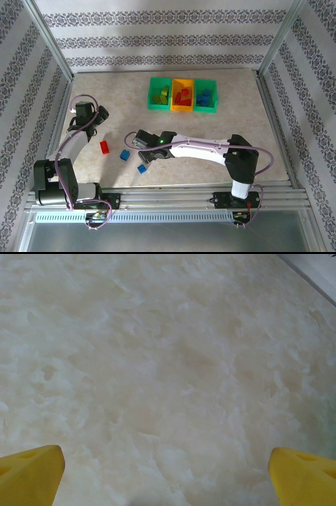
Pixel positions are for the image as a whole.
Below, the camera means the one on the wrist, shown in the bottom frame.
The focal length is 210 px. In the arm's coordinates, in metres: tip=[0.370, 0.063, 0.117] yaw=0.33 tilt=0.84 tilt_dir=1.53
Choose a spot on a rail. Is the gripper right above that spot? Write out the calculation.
Rail: at (315, 275)
Where the gripper would land: (122, 452)
Offset right in the image ≈ 0.320 m
Offset up in the image ≈ 0.301 m
Image right, in the arm's axes = (cos(yaw), sin(yaw)) = (cos(0.33), sin(0.33)) = (0.946, 0.324)
Image up, in the arm's axes = (-sin(yaw), cos(yaw)) = (-0.324, 0.946)
Move = offset right × image right + offset up × image up = 0.320 × (0.946, 0.324) + 0.301 × (-0.324, 0.946) = (0.205, 0.388) m
New position = tip + move = (0.370, 0.063) + (0.205, 0.388) = (0.575, 0.451) m
Length of the move = √(0.205² + 0.388²) = 0.439 m
Lined up (within 0.02 m)? 0.439 ≥ 0.02, so no
